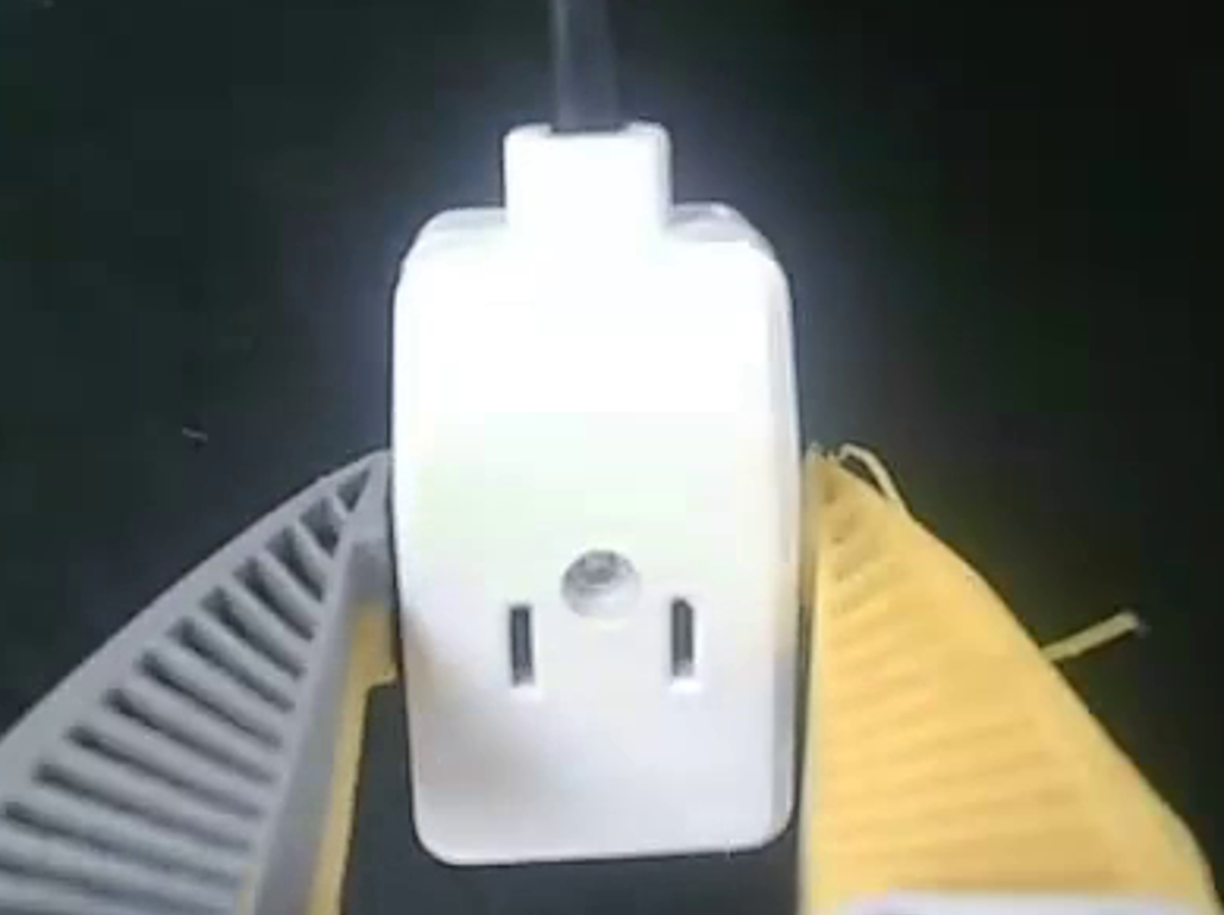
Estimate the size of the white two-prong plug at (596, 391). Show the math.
Real size ≈ 5.9 cm
Endpoints: (596, 136), (596, 856)
Apparent size = 856 - 136 = 720 px
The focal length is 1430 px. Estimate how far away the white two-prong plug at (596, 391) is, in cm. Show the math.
Depth = focal length · real size / apparent size = 1430 · 5.9 / 720 = 11.7 cm
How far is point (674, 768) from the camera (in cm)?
11.8
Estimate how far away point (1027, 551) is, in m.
0.19
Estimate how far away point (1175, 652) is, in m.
0.19
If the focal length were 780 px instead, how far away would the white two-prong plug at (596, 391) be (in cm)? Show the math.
Depth = focal length · real size / apparent size = 780 · 5.9 / 720 = 6.4 cm
